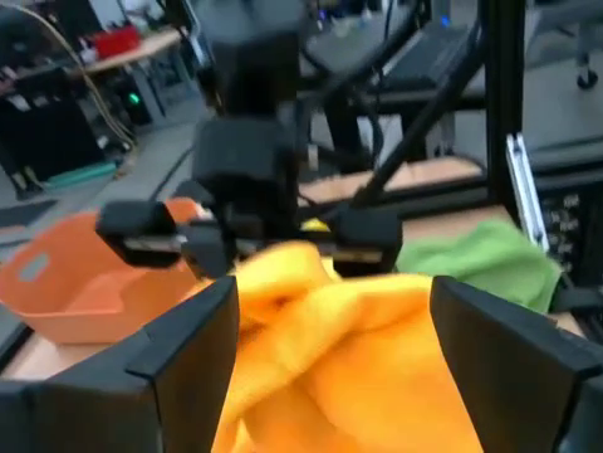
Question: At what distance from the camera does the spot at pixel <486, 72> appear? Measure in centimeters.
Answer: 50.4cm

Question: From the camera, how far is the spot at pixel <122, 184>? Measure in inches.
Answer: 134.0in

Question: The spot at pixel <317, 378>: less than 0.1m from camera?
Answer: No

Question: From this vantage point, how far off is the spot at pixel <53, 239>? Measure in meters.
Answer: 0.635m

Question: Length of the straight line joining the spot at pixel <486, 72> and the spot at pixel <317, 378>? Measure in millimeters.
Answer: 460mm

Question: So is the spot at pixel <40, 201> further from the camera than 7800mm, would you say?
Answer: No

